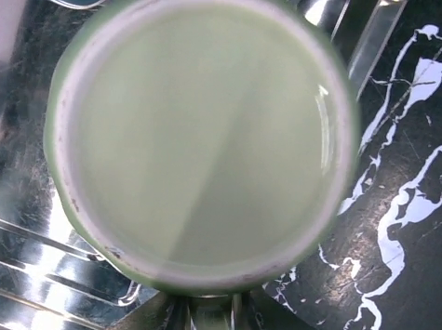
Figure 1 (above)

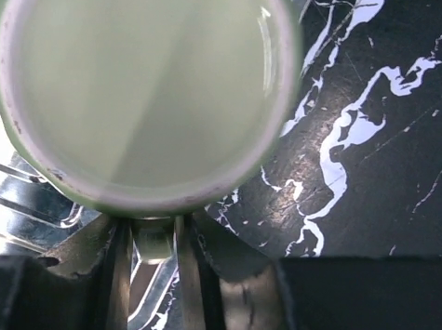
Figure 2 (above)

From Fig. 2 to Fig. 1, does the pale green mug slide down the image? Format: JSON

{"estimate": "yes"}

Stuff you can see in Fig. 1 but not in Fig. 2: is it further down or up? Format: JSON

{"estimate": "up"}

